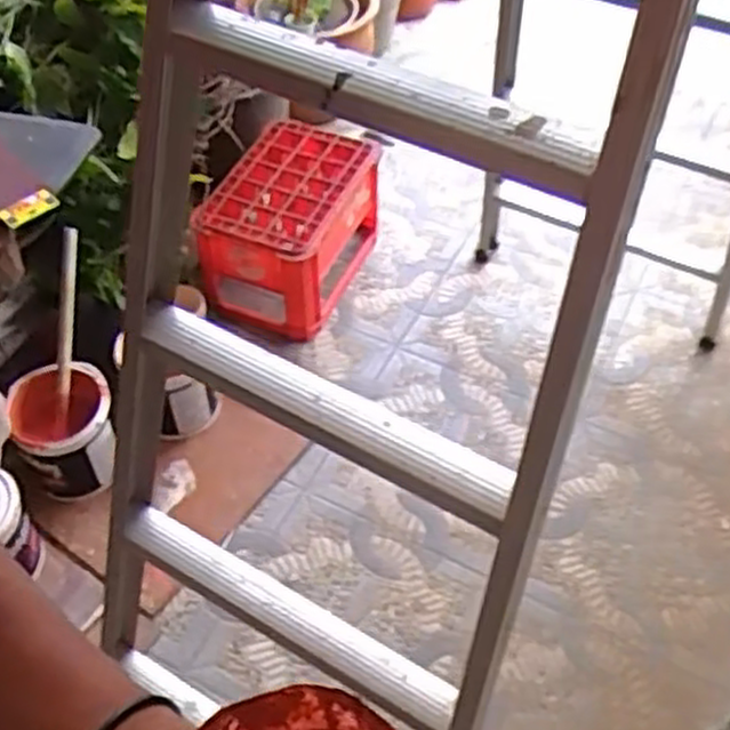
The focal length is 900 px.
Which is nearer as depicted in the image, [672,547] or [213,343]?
[213,343]

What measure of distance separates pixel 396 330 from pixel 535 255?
1.299 feet

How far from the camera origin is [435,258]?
2076 mm

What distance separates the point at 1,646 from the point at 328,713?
187 millimetres

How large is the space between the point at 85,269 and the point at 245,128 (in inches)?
18.27

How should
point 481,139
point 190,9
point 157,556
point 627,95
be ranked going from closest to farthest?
point 627,95 < point 481,139 < point 190,9 < point 157,556

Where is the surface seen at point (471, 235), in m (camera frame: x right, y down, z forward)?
(0.248, -0.304, 2.120)

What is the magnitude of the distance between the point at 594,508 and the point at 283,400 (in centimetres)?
102.6

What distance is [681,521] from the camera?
1676 mm

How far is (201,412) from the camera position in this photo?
1699 millimetres

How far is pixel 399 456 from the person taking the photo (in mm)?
780

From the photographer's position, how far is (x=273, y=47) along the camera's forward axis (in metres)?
0.656

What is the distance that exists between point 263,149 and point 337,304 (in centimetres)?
38.1

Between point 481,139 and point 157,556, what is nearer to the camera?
point 481,139

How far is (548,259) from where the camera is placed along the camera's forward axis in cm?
207.3

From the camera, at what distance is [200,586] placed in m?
1.005

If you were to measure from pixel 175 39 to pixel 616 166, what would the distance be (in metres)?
0.347

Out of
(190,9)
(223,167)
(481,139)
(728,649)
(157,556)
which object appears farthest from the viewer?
(223,167)

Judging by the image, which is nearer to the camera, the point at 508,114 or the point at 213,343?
the point at 508,114

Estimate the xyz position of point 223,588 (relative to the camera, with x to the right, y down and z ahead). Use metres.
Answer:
(-0.157, 0.247, 0.992)

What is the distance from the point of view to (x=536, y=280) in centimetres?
201.5

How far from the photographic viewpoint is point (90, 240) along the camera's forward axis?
5.462 feet

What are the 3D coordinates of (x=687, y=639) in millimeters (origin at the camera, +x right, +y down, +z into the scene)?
(547, 466, 1585)
